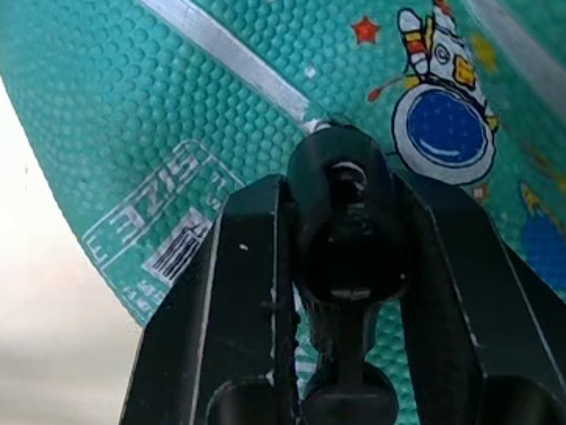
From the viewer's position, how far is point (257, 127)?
0.353 ft

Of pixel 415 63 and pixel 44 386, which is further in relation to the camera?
pixel 44 386

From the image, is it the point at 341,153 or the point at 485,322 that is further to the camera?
the point at 341,153

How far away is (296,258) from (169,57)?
0.04 meters

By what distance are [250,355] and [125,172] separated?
0.196 ft

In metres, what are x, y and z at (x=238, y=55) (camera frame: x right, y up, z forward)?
(-0.008, 0.027, 0.104)

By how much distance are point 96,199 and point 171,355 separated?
5.8cm

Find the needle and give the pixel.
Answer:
[347,213]

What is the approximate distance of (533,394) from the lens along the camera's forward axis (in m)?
0.06

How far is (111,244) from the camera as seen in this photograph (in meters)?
0.12

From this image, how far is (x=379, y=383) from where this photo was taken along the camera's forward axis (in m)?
0.09

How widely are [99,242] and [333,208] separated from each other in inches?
2.15

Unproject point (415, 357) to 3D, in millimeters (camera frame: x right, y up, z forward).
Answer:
(19, -20, 89)

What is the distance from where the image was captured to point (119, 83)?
0.11 metres

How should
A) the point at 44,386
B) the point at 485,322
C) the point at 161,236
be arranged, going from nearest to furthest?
1. the point at 485,322
2. the point at 161,236
3. the point at 44,386

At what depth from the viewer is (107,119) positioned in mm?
109

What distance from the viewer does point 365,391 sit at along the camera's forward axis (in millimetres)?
92

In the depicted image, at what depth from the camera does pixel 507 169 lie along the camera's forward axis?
3.92 inches
